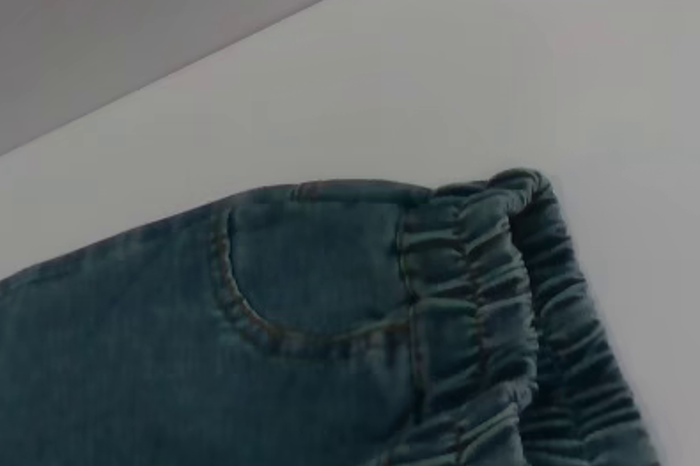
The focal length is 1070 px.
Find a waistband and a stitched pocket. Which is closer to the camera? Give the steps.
Waistband: at (498, 367), depth: about 32.9 cm
Stitched pocket: at (312, 287), depth: about 38.6 cm
Compare the depths: 32.9 < 38.6
Answer: waistband
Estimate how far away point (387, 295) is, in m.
0.37
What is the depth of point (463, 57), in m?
0.43
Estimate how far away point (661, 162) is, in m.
0.36
